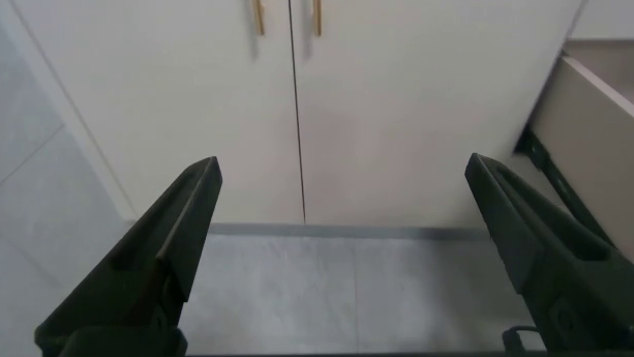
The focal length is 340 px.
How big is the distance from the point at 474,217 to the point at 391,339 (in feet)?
1.105

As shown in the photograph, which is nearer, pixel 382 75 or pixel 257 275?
pixel 382 75

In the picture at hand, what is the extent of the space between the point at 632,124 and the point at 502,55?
7.58 inches

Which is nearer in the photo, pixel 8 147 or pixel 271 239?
pixel 8 147

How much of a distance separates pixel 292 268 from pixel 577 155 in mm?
653

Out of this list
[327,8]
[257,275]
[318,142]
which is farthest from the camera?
[257,275]

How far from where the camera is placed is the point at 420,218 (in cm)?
79.5

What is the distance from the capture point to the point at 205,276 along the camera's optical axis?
2.832ft

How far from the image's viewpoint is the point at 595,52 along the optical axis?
0.552m

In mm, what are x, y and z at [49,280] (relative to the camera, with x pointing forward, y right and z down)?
(603, -481, 184)

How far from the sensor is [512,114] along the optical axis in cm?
58.8

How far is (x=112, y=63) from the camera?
1.776 ft

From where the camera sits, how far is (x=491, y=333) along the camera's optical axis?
747mm

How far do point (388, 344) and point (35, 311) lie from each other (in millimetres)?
673

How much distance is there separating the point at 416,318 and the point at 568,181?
0.440 metres

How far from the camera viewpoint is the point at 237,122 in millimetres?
615

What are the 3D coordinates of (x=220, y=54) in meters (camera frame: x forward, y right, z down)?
(0.526, -0.150, -0.193)

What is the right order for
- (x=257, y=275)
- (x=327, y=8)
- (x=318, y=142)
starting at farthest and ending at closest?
1. (x=257, y=275)
2. (x=318, y=142)
3. (x=327, y=8)

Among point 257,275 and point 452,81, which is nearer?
point 452,81

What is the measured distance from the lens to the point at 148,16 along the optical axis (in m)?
0.488

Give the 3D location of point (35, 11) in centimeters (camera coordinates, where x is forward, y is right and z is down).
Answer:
(49.1, -40.8, -24.2)

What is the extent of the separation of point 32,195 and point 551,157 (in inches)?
34.74

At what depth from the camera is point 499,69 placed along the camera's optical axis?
0.531m
